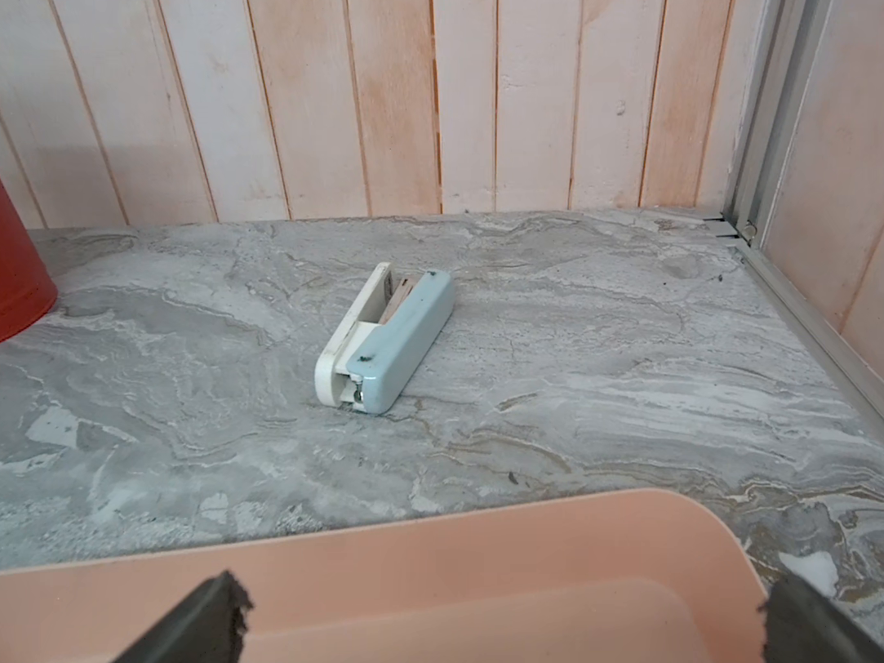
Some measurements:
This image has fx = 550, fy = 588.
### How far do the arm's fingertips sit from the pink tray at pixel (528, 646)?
11.8 centimeters

